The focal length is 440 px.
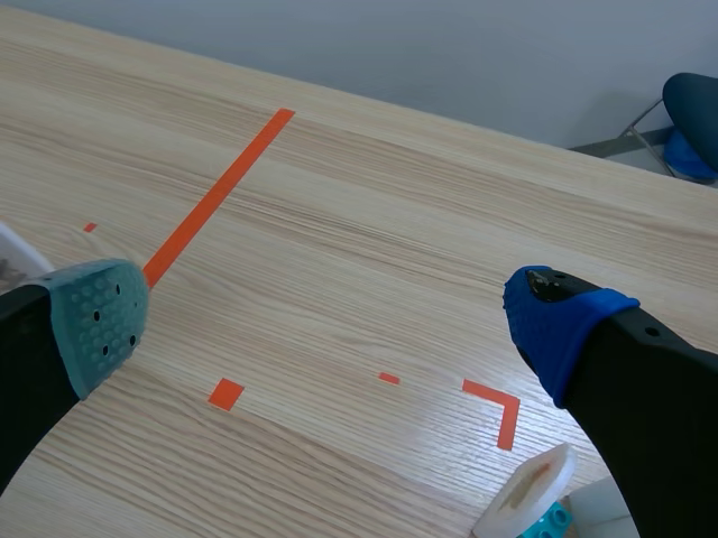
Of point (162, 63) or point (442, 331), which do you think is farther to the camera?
point (162, 63)

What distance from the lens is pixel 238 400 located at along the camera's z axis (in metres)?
0.315

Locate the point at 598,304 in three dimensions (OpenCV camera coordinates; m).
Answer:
(0.045, 0.007, 0.084)

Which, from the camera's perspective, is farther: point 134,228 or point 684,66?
point 684,66

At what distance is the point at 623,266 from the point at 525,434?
19.4 centimetres

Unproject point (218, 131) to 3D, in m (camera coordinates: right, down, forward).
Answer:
(-0.162, -0.148, 0.478)

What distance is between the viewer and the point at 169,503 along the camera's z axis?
0.275 metres

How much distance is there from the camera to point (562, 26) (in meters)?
1.003

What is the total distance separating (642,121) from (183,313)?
1.351 meters

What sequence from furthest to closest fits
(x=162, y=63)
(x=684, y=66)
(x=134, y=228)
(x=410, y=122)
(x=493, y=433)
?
(x=684, y=66) > (x=162, y=63) > (x=410, y=122) > (x=134, y=228) > (x=493, y=433)

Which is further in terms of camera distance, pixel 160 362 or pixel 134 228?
pixel 134 228

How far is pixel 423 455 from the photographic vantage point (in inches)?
11.82

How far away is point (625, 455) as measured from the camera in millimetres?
78

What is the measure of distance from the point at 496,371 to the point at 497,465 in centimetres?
6.9

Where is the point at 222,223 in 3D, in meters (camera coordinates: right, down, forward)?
(-0.133, -0.040, 0.406)

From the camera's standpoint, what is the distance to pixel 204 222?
1.330ft

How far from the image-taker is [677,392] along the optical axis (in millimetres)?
67

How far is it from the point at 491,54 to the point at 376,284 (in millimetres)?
910

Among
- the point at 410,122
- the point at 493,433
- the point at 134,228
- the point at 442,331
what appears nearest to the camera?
the point at 493,433

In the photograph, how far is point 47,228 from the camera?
392mm

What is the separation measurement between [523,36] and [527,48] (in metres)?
0.036

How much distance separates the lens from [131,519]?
0.269 meters

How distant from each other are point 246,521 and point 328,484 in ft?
0.180
